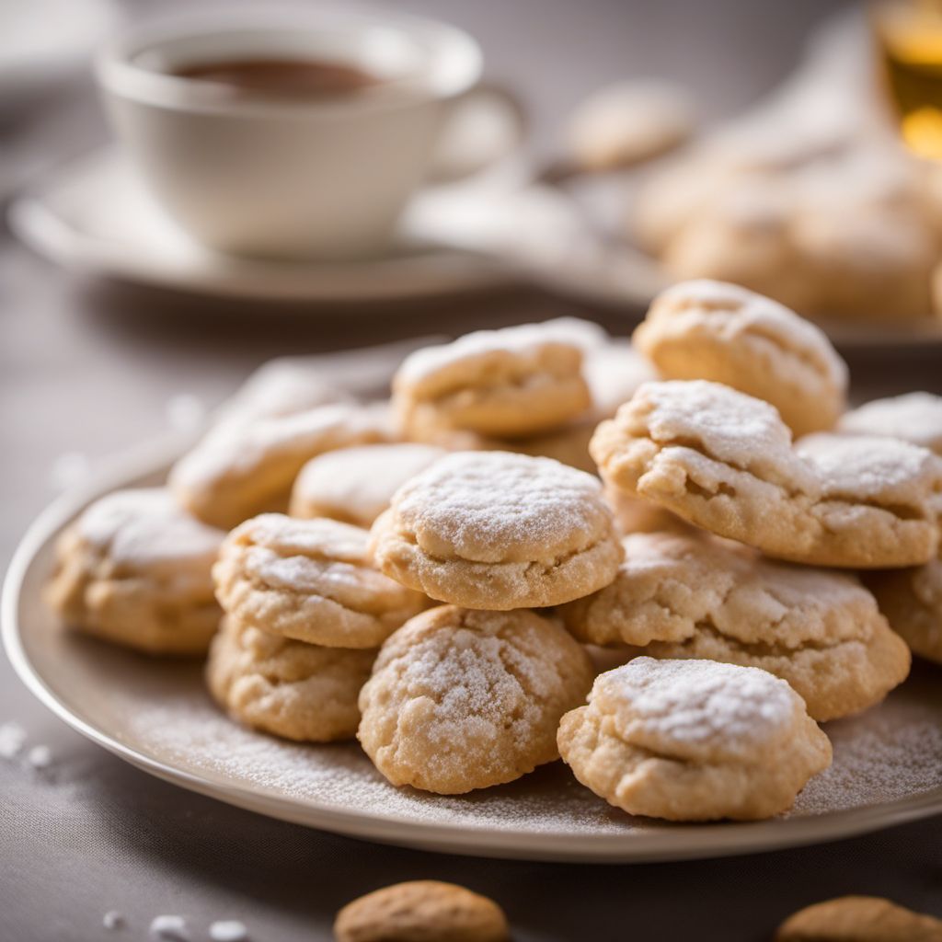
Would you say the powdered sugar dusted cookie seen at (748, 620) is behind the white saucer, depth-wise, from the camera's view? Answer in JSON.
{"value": false}

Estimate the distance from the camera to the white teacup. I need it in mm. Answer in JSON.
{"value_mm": 475}

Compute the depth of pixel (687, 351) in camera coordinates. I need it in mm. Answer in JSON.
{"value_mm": 357}

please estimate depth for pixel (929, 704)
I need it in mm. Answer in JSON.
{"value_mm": 345}

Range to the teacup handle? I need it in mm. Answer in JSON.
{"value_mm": 547}

